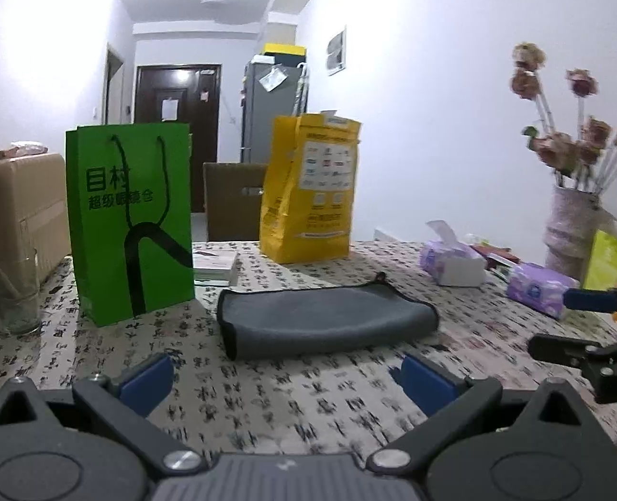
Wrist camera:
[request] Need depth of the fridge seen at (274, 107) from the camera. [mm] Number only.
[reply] 3124
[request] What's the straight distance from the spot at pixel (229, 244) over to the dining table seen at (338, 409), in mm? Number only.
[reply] 597
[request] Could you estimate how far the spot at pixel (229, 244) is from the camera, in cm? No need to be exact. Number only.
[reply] 85
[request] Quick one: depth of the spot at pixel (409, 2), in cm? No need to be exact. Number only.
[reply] 140
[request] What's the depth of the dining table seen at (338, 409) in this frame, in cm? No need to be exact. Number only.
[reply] 33
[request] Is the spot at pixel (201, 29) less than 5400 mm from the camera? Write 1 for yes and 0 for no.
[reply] 1
